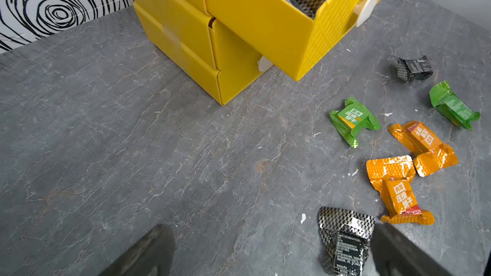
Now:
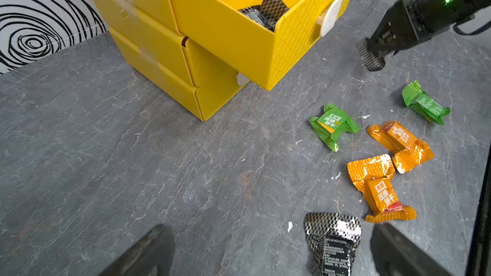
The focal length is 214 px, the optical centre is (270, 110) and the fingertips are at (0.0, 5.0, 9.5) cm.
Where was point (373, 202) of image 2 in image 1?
[390, 203]
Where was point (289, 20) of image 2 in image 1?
[330, 7]
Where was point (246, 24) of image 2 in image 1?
[282, 8]
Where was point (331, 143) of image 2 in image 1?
[350, 138]
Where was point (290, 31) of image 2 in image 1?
[329, 19]
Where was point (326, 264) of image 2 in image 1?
[338, 260]
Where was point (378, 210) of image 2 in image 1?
[395, 212]
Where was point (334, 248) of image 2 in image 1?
[348, 245]
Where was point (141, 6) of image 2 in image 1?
out of view
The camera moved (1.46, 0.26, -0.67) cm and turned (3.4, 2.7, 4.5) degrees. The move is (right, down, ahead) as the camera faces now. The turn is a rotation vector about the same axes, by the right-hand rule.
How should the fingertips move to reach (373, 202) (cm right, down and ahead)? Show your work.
In image 1: (390, 203)
Lens distortion: small
Corrected for the turn = (390, 203) rotated by (-3.4, -2.7, -4.5) degrees = (387, 206)
Disparity in x = 387 - 373 = 14 px
Pixels from centre = 387 - 270 = 117 px
Depth = (focal length * move right - pixels from centre * move ahead) / disparity = (214 * 1.46 - 117 * (-0.67)) / 14 = (312.44 - (-78.39)) / 14 = 390.83 / 14 = 27.9 cm
Right of the camera ~ 13.4 cm
Down from the camera ~ 11.2 cm
Offset = (right, down, depth) - fingertips = (13.4, 11.2, 27.9) - (0.0, 5.0, 9.5) = (13.4, 6.2, 18.4) cm
Between the fingers? no
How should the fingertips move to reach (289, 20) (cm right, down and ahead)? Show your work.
In image 1: (330, 7)
Lens distortion: small
Corrected for the turn = (330, 7) rotated by (-3.4, -2.7, -4.5) degrees = (310, 19)
Disparity in x = 310 - 289 = 21 px
Pixels from centre = 310 - 270 = 40 px
Depth = (focal length * move right - pixels from centre * move ahead) / disparity = (214 * 1.46 - 40 * (-0.67)) / 21 = (312.44 - (-26.8)) / 21 = 339.24 / 21 = 16.2 cm
Right of the camera ~ 1.4 cm
Down from the camera ~ -6.3 cm
Offset = (right, down, depth) - fingertips = (1.4, -6.3, 16.2) - (0.0, 5.0, 9.5) = (1.4, -11.3, 6.7) cm
Between the fingers? no
